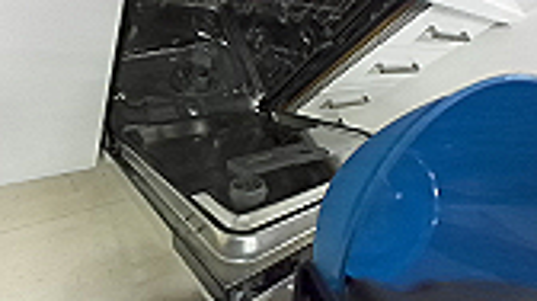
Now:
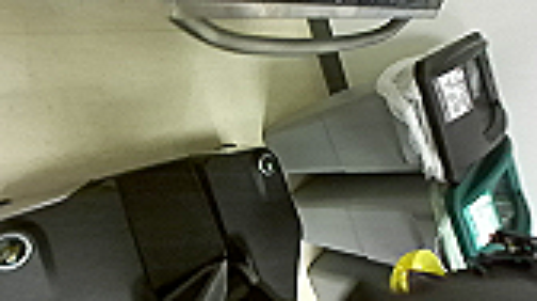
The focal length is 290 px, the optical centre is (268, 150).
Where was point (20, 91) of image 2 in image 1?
[91, 258]
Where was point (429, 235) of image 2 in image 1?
out of view
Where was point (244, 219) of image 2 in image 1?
out of view
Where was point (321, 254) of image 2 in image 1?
out of view
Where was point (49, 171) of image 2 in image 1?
out of view
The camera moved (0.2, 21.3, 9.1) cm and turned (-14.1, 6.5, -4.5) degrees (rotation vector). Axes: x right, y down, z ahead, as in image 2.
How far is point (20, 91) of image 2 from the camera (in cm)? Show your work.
Same point in image 1: (91, 258)
Lens distortion: small
With the camera's turn undone = (91, 258) rotated by (14.1, -6.5, 4.5) degrees = (48, 172)
Parallax in y = 172 - 91 = 81 px
Pixels from centre = 172 - 150 = 22 px
Depth = (focal length × move down - pixels from centre × move ahead) / parallax = (290 × 21.3 - 22 × 9.1) / 81 = (6177 - 200.2) / 81 = 5976.8 / 81 = 73.8 cm
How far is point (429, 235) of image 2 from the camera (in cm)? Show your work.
Same point in image 1: out of view, so can't triangulate
Estimated depth ≈ 72.4 cm
